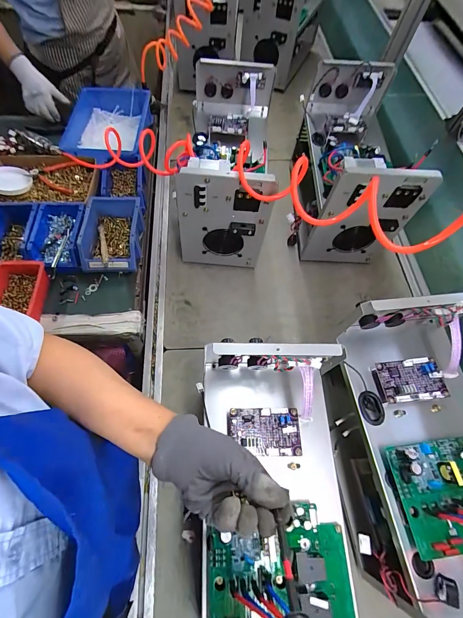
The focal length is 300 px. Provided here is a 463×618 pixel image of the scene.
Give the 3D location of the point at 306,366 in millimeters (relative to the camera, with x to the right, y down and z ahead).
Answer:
(93, 70, 386)

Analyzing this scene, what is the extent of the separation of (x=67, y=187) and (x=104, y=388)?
63.9cm

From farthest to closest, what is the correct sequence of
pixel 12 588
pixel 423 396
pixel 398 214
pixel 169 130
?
pixel 169 130, pixel 398 214, pixel 423 396, pixel 12 588

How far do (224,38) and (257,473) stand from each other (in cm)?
110.4

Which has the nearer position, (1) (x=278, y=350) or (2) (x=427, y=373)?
(1) (x=278, y=350)

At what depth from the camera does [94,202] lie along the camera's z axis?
69.7 centimetres

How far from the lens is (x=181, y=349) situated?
2.142 ft

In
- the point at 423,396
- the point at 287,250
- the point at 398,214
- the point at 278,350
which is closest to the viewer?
the point at 278,350

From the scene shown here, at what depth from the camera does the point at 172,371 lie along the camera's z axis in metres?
0.639

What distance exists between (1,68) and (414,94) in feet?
8.201

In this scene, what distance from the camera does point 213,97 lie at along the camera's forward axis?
70.3cm

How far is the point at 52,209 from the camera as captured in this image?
681 mm

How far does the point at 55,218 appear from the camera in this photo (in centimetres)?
69.4

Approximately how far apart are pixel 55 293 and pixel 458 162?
1294 millimetres

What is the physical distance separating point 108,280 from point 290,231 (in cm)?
46.7

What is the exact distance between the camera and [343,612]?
35.2 centimetres

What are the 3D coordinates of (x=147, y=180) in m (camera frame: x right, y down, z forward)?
(-0.234, -0.355, 0.805)

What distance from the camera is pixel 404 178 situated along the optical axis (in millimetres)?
538

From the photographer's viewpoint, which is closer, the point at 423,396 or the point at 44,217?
the point at 423,396

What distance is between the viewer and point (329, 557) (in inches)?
14.57

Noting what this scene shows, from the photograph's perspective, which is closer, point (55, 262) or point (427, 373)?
point (427, 373)

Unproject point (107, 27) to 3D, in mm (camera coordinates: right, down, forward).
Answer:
(-415, -937, 949)

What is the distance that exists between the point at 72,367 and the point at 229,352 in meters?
0.181
